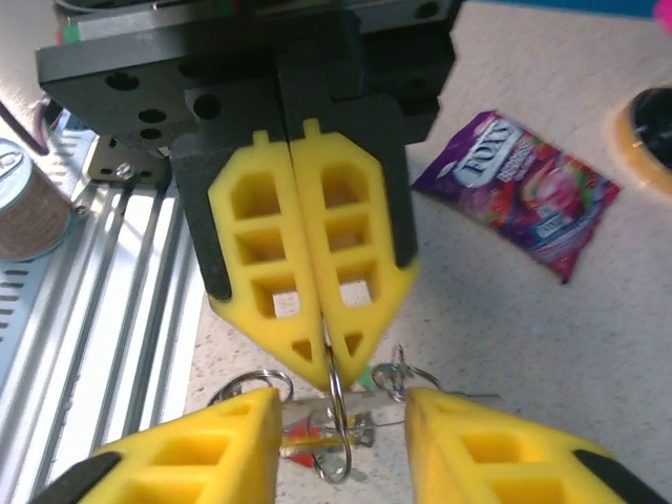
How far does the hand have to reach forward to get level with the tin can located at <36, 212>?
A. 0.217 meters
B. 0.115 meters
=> A
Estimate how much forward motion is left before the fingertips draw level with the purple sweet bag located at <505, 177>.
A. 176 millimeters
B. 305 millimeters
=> B
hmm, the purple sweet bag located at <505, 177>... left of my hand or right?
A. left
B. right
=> B
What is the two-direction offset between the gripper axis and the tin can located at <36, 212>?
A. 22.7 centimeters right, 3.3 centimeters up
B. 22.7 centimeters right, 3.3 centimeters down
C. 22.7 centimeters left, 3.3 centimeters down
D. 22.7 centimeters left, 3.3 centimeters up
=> C
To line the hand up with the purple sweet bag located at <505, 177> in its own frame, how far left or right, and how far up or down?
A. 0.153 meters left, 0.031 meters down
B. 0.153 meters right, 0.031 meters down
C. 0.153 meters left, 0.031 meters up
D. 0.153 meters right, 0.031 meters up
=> B
